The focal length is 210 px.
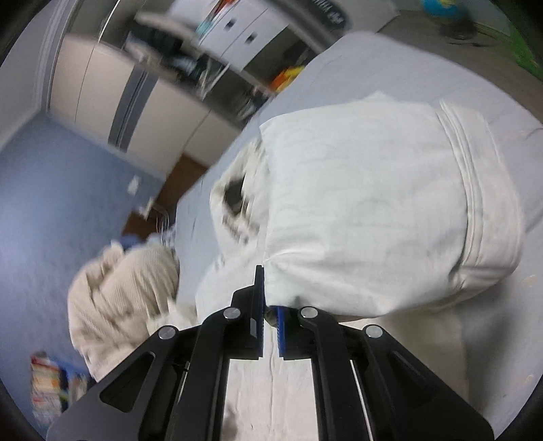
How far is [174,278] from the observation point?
875mm

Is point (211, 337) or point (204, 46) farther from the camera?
point (204, 46)

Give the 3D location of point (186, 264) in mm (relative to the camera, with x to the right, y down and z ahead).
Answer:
(-362, 190, 828)

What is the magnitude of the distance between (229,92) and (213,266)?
1.64 meters

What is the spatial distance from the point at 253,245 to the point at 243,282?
0.265 ft

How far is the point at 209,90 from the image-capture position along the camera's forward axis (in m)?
1.34

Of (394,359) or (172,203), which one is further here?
(172,203)

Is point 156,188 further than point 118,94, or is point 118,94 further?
point 156,188

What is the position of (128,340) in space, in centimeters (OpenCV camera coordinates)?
(-60.4, 50.8, 61.4)

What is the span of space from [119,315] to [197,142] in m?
1.40

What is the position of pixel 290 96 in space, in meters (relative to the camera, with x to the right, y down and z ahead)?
(0.073, -0.480, 0.710)

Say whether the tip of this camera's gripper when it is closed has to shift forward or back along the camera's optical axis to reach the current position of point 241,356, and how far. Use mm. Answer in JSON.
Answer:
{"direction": "back", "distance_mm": 64}

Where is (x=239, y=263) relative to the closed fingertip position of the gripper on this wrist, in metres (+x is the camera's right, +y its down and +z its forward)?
(-0.070, 0.055, 0.308)

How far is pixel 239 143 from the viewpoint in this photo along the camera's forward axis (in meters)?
0.93

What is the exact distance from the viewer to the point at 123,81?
3.414 feet

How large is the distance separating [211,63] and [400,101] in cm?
145.5

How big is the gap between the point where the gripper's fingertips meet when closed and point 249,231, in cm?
29.5

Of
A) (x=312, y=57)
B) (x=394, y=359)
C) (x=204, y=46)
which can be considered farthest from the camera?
(x=312, y=57)

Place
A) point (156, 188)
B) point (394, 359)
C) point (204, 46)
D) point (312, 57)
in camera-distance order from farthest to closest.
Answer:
point (156, 188) > point (312, 57) > point (204, 46) > point (394, 359)

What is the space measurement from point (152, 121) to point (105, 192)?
728mm

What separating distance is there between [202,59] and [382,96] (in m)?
1.43

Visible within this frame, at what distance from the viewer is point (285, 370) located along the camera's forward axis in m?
0.24

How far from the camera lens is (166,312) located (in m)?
0.76

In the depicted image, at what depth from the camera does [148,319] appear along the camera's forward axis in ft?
2.27

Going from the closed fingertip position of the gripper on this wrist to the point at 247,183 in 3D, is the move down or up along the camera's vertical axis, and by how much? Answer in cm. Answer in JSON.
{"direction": "up", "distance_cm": 11.4}

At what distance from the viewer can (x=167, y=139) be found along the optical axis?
152.3 centimetres

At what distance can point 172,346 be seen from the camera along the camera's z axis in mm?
58
